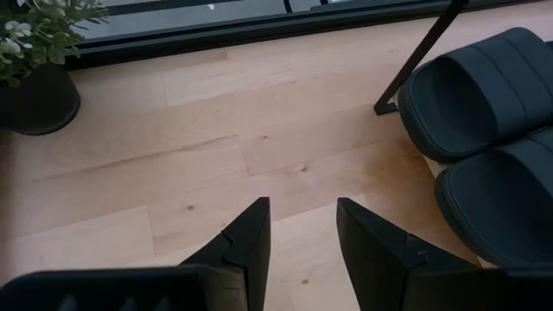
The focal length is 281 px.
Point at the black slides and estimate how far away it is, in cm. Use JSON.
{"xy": [484, 129], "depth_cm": 22.8}
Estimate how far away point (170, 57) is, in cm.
31.5
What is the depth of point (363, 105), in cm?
31.9
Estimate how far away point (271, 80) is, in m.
0.318
